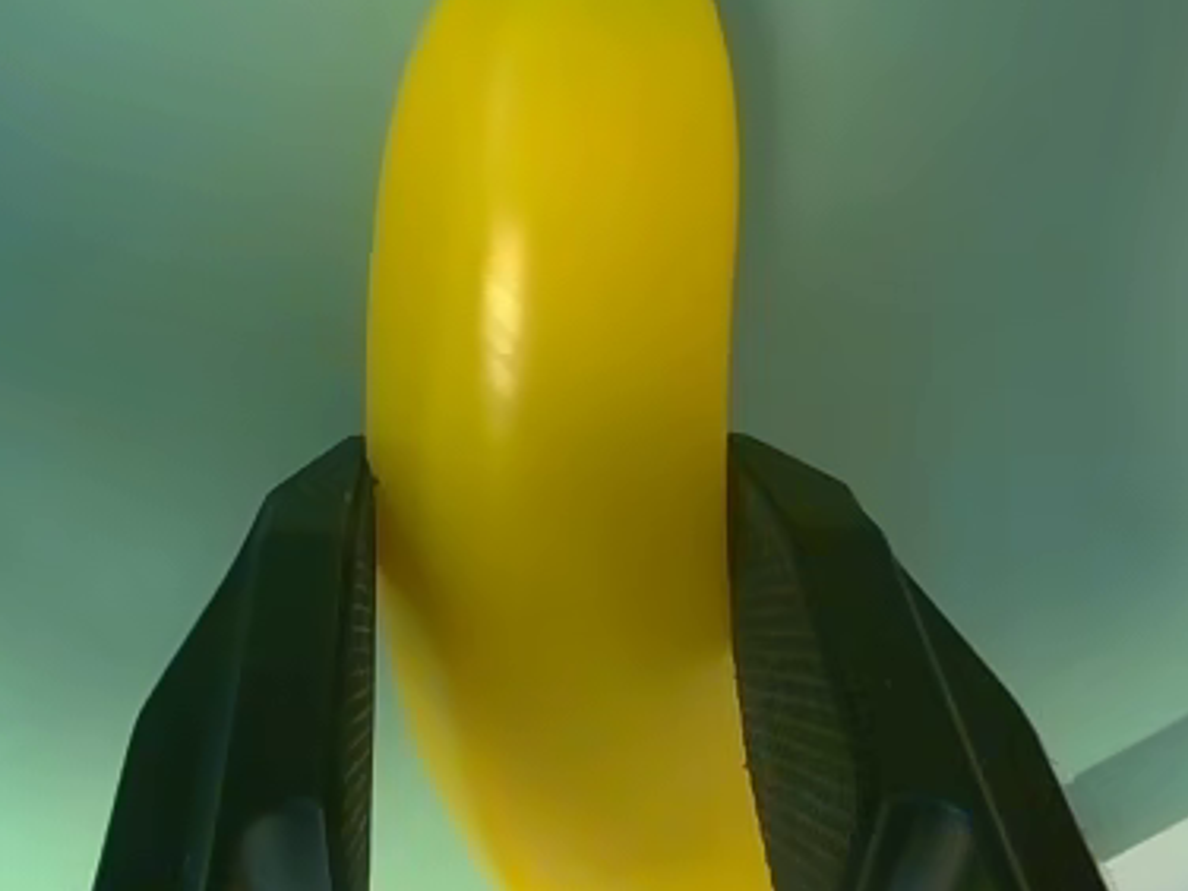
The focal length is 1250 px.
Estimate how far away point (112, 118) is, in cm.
12.0
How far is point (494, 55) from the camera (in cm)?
10.4
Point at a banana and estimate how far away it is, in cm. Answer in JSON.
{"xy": [563, 165], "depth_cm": 10.5}
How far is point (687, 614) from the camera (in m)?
0.119
